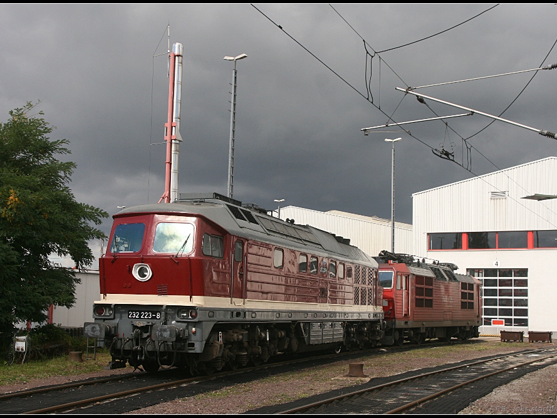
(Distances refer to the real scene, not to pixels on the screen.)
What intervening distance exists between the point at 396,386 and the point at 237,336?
3963mm

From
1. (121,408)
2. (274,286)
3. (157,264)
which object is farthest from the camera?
(274,286)

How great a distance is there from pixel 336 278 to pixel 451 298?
549 inches

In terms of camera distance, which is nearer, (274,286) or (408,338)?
(274,286)

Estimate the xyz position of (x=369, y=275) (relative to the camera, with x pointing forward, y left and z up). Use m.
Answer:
(24.48, -3.74, -2.73)

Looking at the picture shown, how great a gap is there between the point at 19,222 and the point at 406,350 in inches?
648

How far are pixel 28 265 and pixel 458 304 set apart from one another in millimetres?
23367

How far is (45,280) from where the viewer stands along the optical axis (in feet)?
62.7

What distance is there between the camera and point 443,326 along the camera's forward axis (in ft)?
104

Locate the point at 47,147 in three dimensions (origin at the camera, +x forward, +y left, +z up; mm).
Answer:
(19878, 7722, 2056)

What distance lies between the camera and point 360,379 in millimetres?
14828

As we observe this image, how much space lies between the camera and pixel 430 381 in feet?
49.3

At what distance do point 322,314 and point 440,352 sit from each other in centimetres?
790

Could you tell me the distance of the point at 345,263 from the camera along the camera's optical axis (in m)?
21.5

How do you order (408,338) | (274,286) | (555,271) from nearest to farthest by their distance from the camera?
(274,286), (408,338), (555,271)

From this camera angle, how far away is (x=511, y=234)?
139 feet

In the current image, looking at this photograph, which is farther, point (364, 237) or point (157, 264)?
point (364, 237)

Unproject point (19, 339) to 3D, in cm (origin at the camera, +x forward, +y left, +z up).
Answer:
(1682, 733, -371)

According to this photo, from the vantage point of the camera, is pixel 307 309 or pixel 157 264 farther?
pixel 307 309

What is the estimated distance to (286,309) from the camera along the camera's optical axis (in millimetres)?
16798

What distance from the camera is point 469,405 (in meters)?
11.7

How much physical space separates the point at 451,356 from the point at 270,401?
1330 centimetres

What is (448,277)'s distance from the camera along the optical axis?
1278 inches
